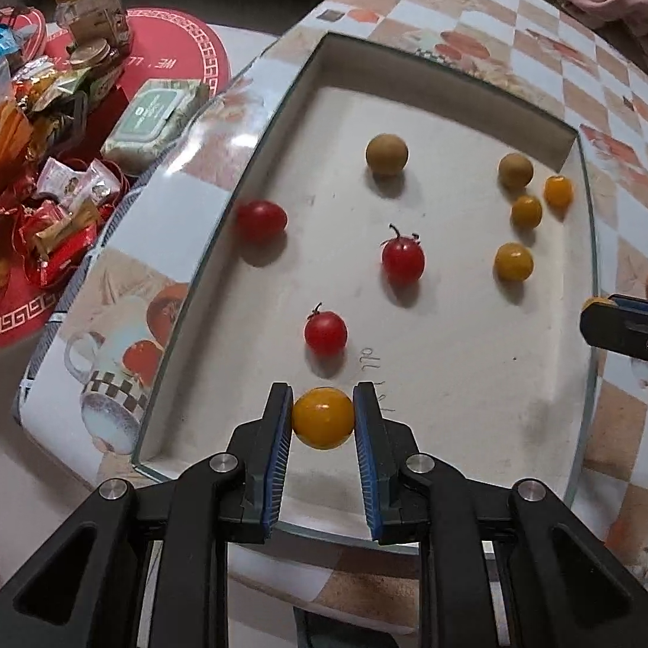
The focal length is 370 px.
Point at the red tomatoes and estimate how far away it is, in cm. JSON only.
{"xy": [326, 332], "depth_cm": 16.6}
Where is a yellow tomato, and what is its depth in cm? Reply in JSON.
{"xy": [323, 418], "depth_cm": 11.2}
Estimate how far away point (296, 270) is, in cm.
19.1
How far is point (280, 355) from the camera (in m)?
0.18
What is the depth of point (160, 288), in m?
0.19
